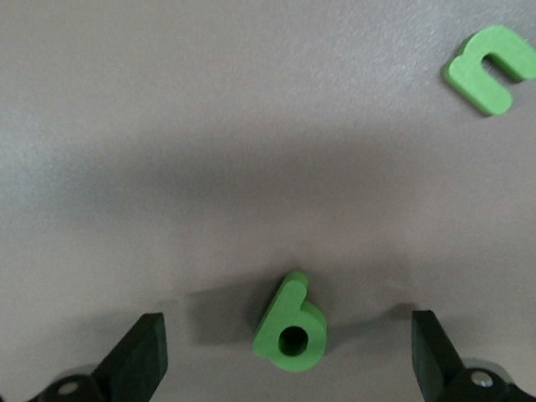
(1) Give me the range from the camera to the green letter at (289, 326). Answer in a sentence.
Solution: I'd estimate 6.1 inches.
